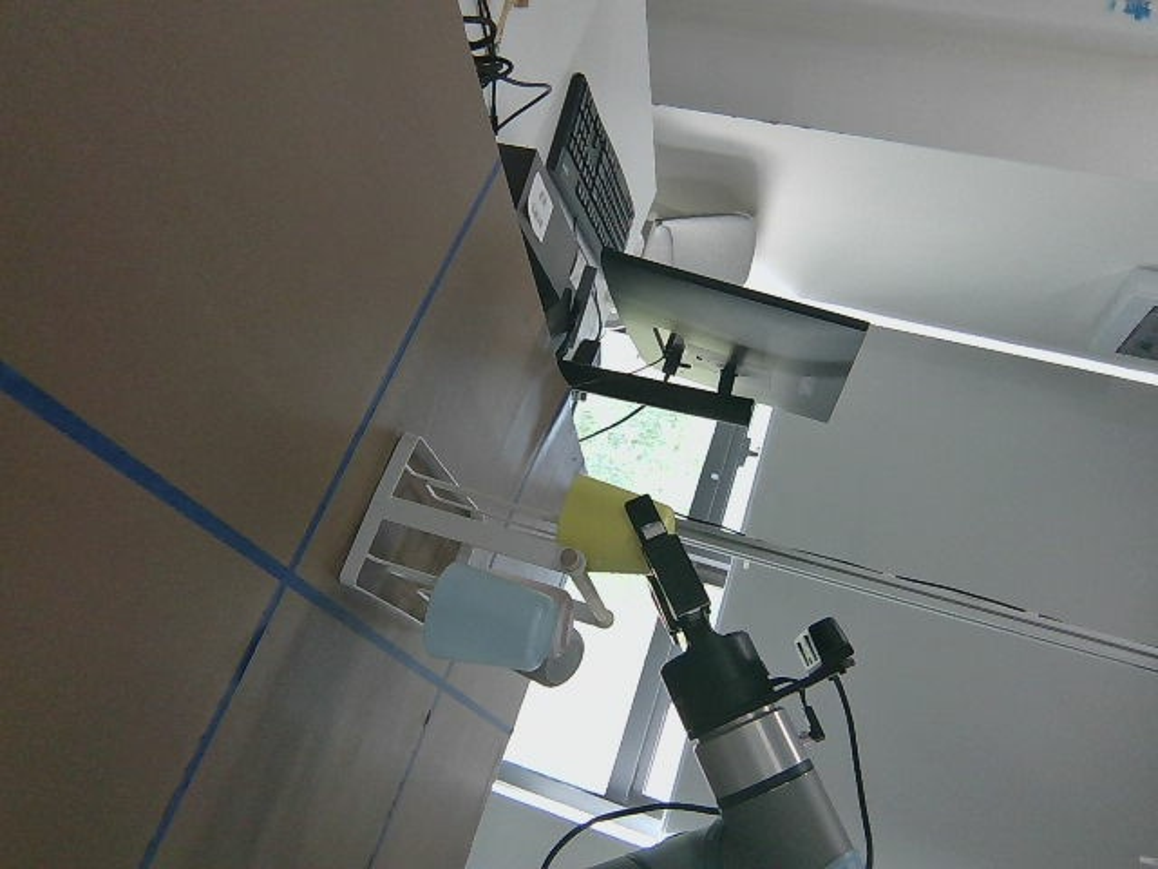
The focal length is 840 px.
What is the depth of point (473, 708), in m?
1.062
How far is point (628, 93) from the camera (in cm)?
138.0
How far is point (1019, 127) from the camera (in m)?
2.062
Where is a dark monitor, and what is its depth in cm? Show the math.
Pixel: (766, 348)
Opposite edges: (618, 308), (848, 372)
Span in pixels = sqrt((848 - 618)**2 + (372 - 308)**2) = 239 px
Real span ~ 31.0 cm
Depth = focal length * real span / span in pixels = 840 * 31.0 / 239 = 109.0 cm
